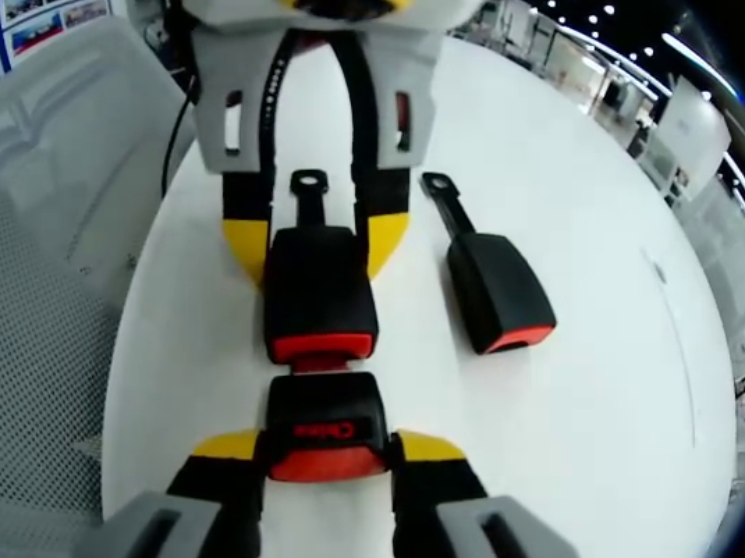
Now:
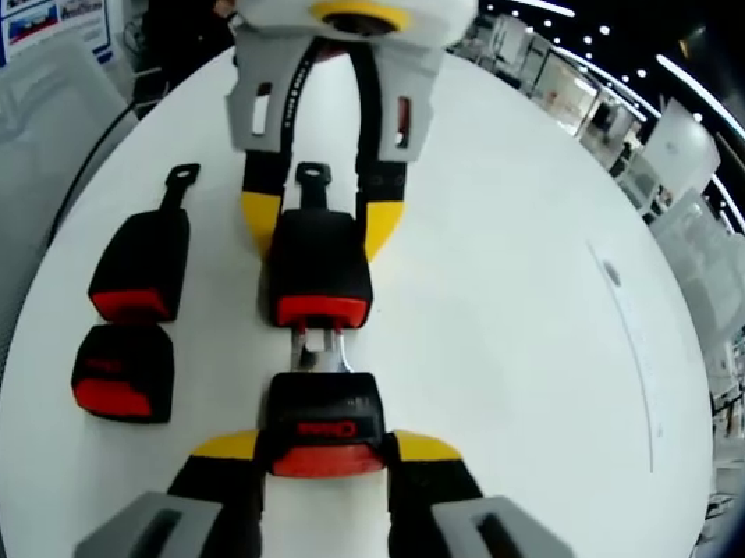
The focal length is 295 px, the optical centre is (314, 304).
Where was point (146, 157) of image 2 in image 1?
hidden
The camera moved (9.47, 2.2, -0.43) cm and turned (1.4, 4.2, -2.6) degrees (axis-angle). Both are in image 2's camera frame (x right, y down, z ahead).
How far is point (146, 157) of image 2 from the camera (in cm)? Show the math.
In image 1: hidden, so can't triangulate
Estimated depth ~ 23.6 cm
